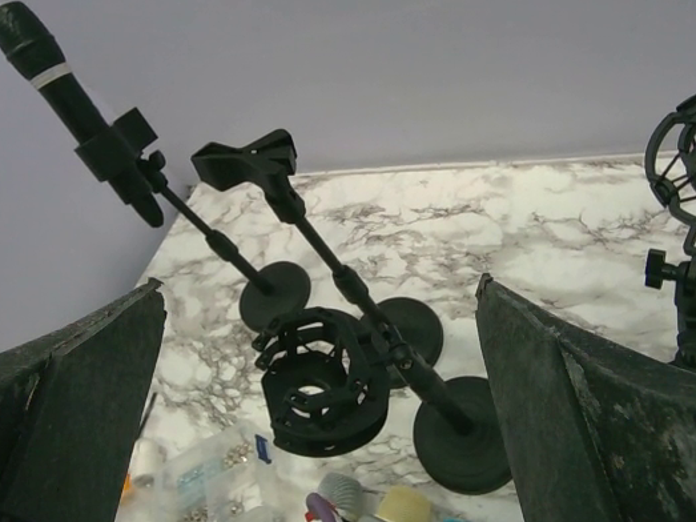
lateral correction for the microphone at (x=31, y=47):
Left
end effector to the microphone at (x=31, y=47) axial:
33 centimetres
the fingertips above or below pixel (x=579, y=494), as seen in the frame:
Above
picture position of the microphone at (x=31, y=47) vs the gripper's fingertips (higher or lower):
Higher
